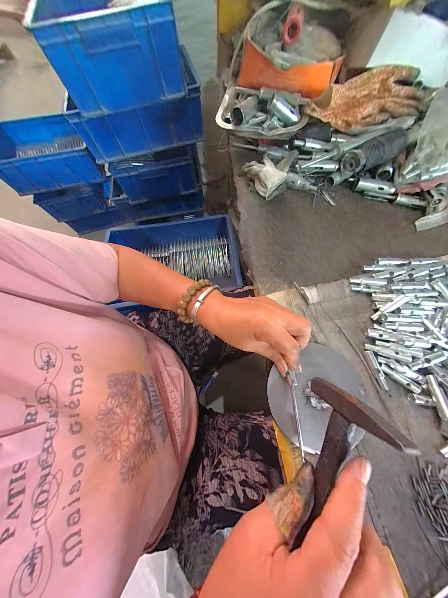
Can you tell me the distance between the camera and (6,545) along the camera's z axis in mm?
122

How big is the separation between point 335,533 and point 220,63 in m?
0.828

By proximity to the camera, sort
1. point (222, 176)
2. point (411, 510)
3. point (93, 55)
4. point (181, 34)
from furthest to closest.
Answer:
point (222, 176), point (181, 34), point (93, 55), point (411, 510)

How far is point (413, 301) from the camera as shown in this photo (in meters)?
0.284

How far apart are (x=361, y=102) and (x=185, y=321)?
53.3 cm

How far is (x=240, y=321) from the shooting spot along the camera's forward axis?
23.2 centimetres

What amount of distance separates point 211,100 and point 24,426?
117.4 cm

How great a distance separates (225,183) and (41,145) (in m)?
0.866

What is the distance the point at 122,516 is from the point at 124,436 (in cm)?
6.4

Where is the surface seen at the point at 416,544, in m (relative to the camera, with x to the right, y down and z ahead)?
(0.207, 0.264, 0.203)

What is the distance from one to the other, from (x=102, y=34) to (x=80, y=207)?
0.692 m

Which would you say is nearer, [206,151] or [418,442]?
[418,442]

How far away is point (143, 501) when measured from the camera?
0.204 meters

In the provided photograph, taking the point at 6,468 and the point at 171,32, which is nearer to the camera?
the point at 6,468

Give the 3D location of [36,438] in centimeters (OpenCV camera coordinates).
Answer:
(-14.4, 10.8, 14.5)

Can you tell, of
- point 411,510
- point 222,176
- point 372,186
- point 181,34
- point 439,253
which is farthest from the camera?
point 222,176

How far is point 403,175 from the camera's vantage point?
35.6 cm

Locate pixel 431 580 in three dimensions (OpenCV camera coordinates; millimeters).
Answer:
(210, 284, 191)

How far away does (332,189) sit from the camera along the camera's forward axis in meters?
0.389

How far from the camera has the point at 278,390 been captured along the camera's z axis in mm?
247

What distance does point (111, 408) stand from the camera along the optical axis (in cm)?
21.2

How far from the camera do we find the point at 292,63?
0.337 meters

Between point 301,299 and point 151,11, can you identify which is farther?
point 151,11
